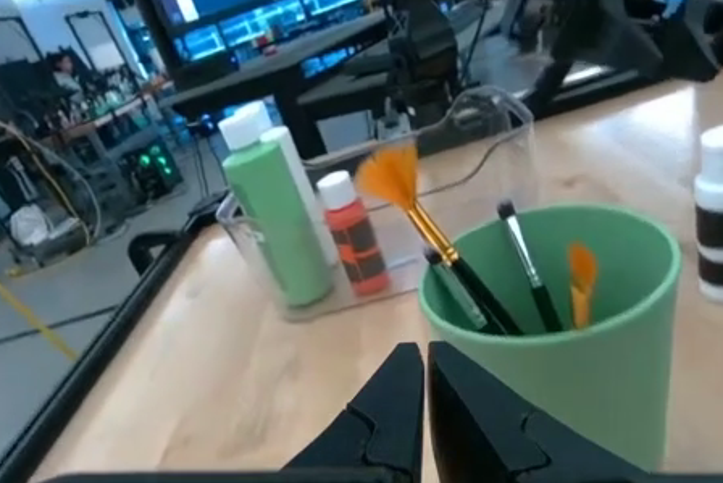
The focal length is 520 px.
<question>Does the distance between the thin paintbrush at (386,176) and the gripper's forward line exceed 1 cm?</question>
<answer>Yes</answer>
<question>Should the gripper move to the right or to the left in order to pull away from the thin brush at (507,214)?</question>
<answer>Left</answer>
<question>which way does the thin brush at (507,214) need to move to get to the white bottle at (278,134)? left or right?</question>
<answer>Left</answer>
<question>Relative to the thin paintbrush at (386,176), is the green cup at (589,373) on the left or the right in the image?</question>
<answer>Right</answer>
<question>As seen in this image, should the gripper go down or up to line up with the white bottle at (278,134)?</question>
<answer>Up</answer>
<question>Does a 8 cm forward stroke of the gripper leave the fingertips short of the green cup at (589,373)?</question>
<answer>No</answer>
